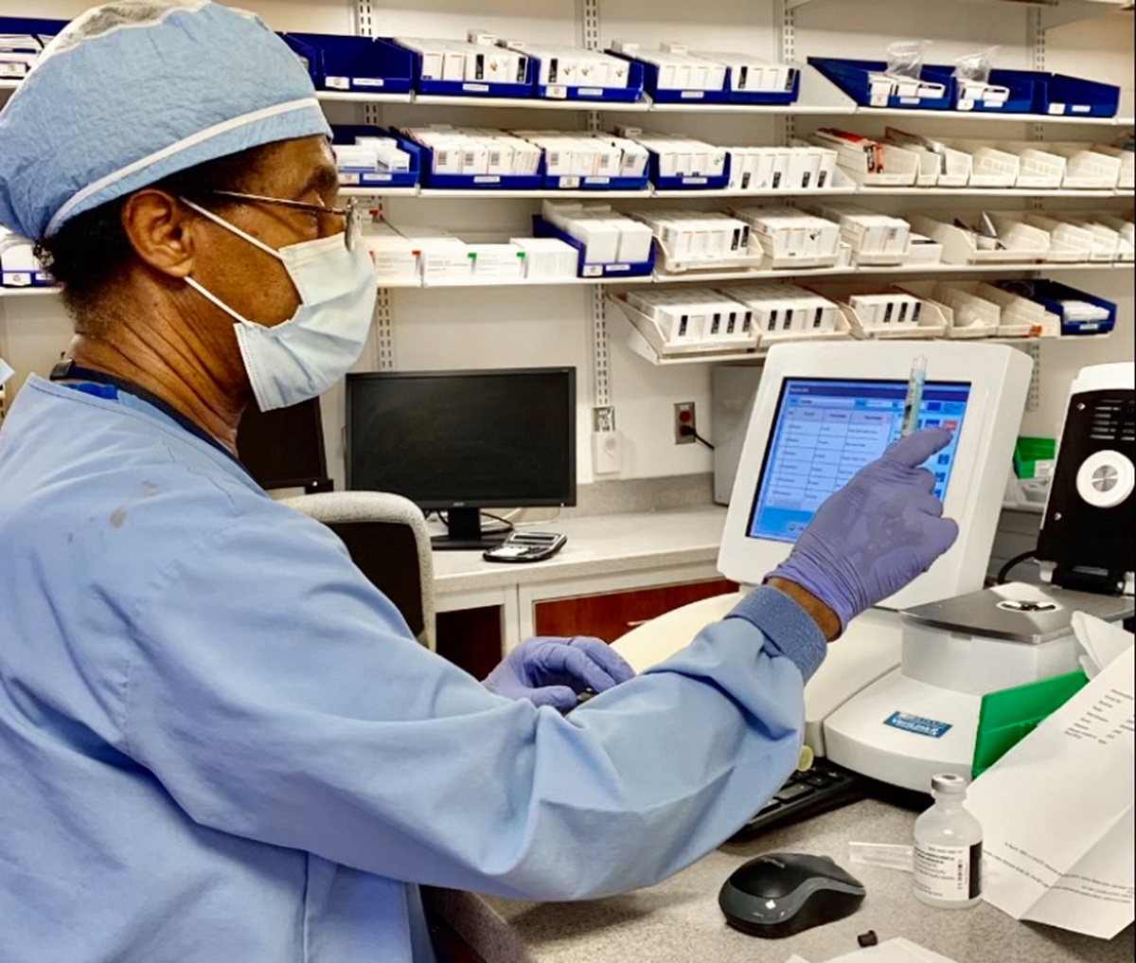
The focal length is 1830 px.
The span of the computer monitor at pixel <857, 429> from edge to edge is 0.31 m.
Side to side, the width of the black device on desk at pixel <465, 443> is about 0.39 m.
The photo places the computer monitor at pixel <857, 429> at a depth of 1.88 m.
The camera sees the black device on desk at pixel <465, 443> at a depth of 3.12 m.
